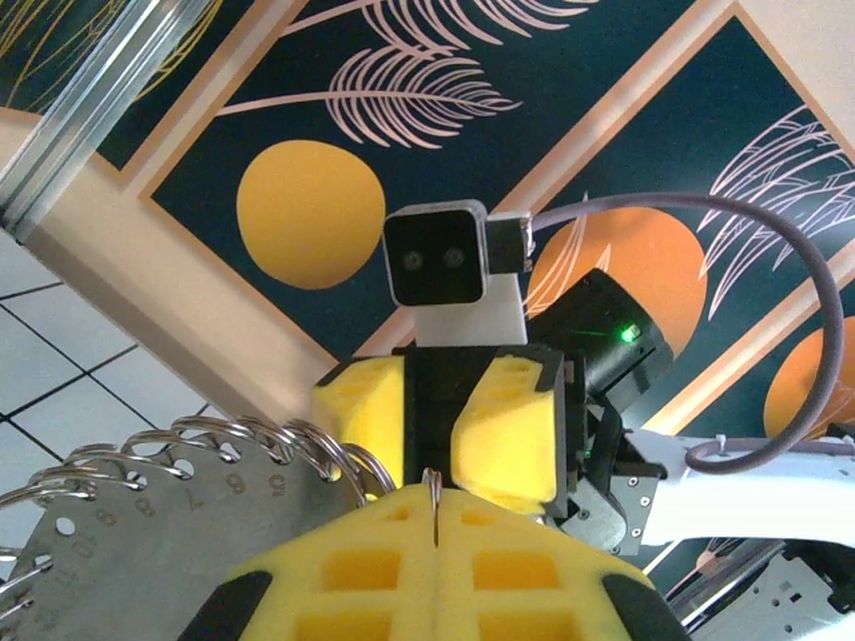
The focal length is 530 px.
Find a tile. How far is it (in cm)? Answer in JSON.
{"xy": [58, 313], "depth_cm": 52.1}
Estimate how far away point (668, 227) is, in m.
0.64
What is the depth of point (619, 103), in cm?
60.7
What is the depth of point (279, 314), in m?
0.67
